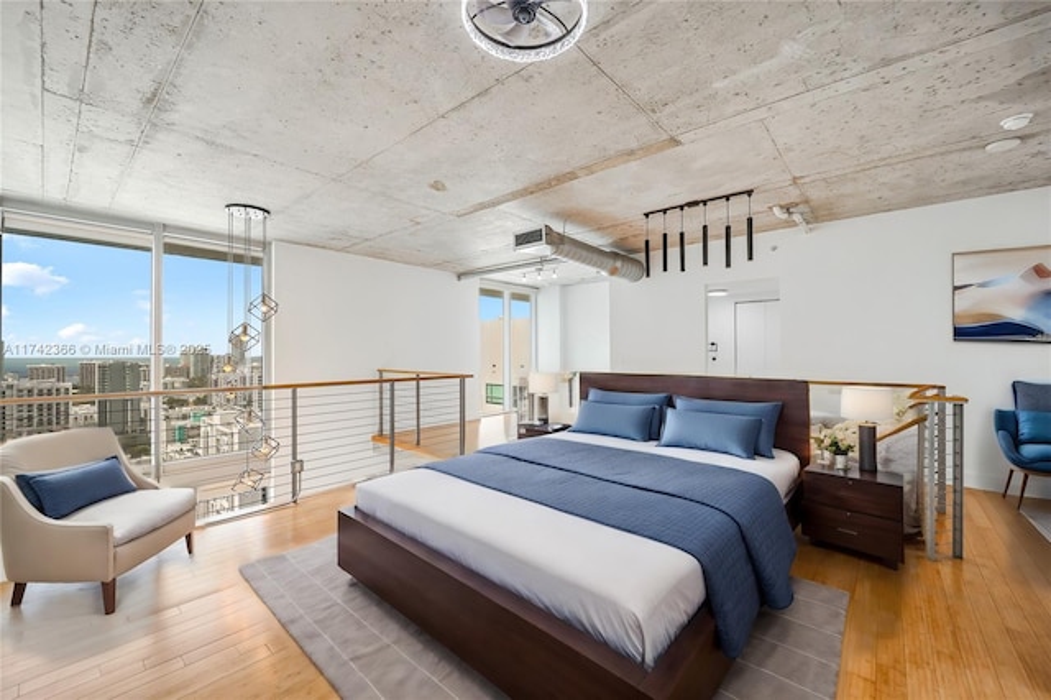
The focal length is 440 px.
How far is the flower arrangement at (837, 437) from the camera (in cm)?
310.7
